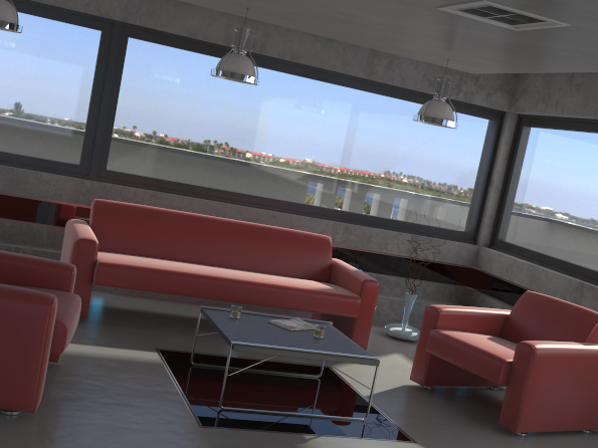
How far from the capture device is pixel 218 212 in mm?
8839

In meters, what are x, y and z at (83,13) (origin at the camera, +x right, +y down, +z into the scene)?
(-1.95, -1.91, 8.25)

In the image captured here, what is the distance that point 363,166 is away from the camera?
9401 millimetres

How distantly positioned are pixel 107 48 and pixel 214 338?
2977 millimetres

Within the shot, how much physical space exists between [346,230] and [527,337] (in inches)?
109

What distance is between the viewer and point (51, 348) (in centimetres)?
487

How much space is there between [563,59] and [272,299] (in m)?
2.94

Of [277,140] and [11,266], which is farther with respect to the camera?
[277,140]

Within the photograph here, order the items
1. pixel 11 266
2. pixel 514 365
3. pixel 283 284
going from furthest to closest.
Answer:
pixel 283 284 → pixel 514 365 → pixel 11 266

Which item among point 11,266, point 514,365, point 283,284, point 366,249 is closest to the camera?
point 11,266

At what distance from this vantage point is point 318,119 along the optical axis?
9.17m

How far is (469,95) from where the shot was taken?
949cm

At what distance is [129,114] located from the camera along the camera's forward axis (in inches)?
338

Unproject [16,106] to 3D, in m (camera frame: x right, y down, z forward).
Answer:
(-2.58, -1.06, 8.26)

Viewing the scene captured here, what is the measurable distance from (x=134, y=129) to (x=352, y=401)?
3.75 metres

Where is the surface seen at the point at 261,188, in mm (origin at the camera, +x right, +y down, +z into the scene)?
(-376, -360, 9094)

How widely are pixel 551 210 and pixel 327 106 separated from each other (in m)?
2.51

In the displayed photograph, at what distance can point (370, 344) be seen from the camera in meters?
8.24

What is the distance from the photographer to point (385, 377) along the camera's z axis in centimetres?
711

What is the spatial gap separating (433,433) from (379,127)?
14.0 feet

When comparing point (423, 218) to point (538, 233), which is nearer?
point (538, 233)

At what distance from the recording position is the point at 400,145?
950 cm

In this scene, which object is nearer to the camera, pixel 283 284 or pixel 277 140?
pixel 283 284
